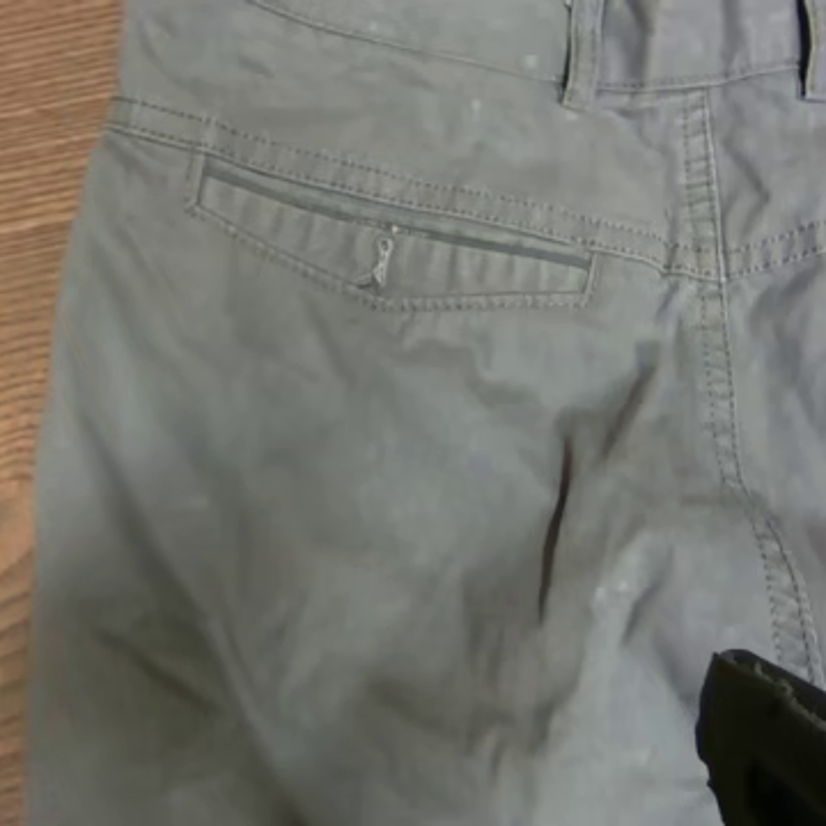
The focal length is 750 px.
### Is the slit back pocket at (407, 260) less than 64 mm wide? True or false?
true

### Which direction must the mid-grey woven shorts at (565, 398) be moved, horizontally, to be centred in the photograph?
left

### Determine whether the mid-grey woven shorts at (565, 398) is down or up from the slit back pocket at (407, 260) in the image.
down

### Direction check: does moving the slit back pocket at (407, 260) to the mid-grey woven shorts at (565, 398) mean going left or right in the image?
right

